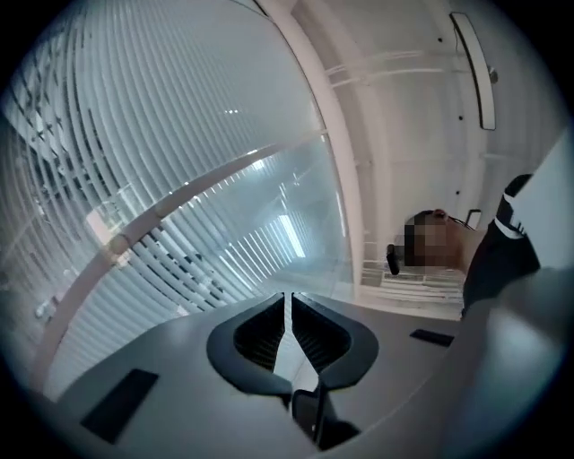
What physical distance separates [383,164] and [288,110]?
5.680ft

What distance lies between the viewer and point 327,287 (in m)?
0.97

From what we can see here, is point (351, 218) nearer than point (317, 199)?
No

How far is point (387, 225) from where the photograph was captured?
2095 mm

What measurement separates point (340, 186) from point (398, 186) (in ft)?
4.36

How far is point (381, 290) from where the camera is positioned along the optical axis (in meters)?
2.30

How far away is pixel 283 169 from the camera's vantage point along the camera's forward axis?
1.694 feet

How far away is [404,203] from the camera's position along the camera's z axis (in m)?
1.71

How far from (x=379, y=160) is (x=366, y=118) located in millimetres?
587

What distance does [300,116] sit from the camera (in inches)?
24.20

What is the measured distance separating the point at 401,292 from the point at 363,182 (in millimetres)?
2282

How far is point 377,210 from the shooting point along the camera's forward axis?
2040mm

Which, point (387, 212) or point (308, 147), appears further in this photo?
point (387, 212)

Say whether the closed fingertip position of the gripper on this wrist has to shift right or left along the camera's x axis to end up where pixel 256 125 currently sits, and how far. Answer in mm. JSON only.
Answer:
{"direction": "left", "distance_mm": 107}

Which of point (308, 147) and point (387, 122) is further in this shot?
point (387, 122)

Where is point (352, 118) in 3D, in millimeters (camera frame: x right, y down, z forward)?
(887, -1457, 1414)

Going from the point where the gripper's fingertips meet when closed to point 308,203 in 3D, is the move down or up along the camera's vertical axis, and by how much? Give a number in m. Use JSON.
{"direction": "up", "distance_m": 0.181}

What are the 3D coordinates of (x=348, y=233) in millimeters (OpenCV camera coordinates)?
(661, 66, 1371)

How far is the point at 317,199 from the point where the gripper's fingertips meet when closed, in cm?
72.6

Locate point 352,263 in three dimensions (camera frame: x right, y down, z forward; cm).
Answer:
(85.6, 46.9, 164.0)

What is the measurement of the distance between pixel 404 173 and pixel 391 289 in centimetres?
217.0

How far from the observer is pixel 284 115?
50.7cm

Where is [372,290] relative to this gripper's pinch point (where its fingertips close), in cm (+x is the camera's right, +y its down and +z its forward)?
(180.6, 127.1, 231.5)

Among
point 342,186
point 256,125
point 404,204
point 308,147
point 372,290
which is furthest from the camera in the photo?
point 372,290

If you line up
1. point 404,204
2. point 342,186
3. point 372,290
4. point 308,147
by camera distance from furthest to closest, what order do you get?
point 372,290
point 404,204
point 342,186
point 308,147

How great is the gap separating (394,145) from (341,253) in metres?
1.61

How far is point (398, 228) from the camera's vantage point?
2.00 meters
